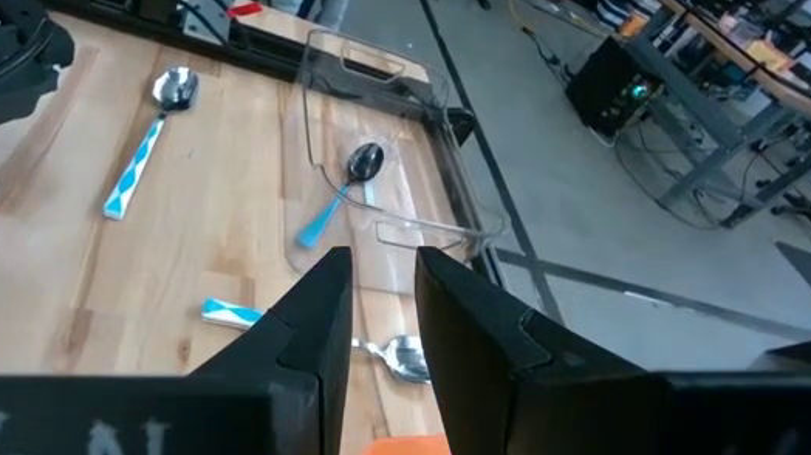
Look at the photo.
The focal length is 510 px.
the spoon seen at (175, 87) side relative to gripper (left/right) = Left
fingertip plane to the spoon seen at (175, 87) = 16 in
